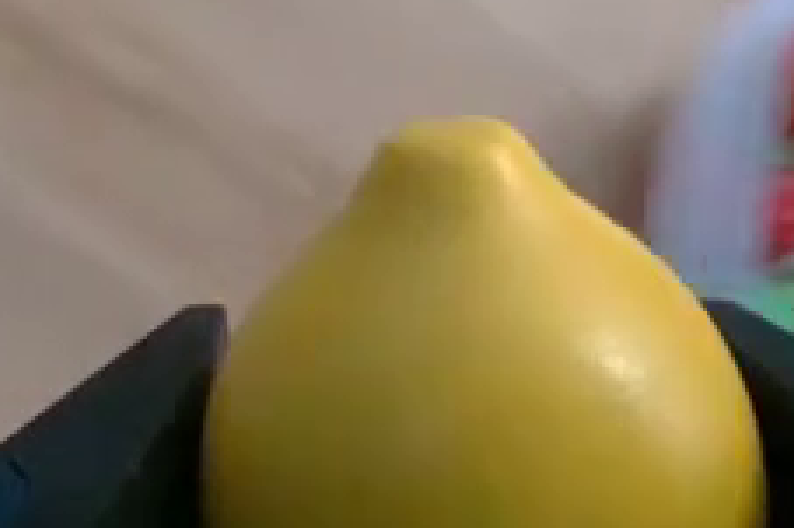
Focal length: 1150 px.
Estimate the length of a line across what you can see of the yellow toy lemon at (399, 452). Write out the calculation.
Real size ~ 4.0 cm
Edges: (204, 452), (757, 452)
Apparent size = 757 - 204 = 553 px
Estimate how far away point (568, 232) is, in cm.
8.3
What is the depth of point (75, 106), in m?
0.218
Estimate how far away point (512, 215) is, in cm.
8.1
